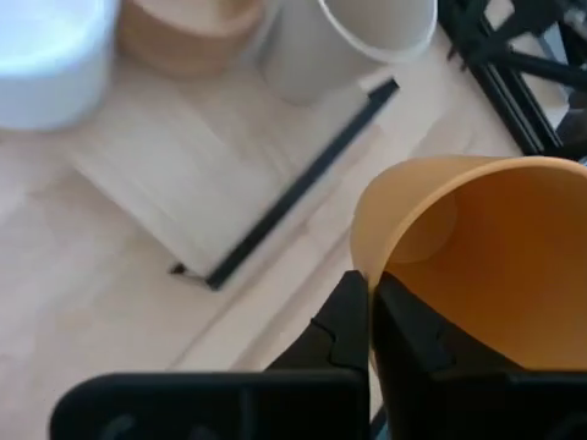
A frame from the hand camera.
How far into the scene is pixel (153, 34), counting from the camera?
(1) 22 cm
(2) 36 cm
(1)
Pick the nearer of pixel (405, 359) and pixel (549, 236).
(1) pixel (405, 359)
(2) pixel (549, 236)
(1)
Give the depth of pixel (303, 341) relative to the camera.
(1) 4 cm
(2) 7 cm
(2)
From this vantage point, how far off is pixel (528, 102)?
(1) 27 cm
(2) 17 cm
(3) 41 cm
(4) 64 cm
(4)
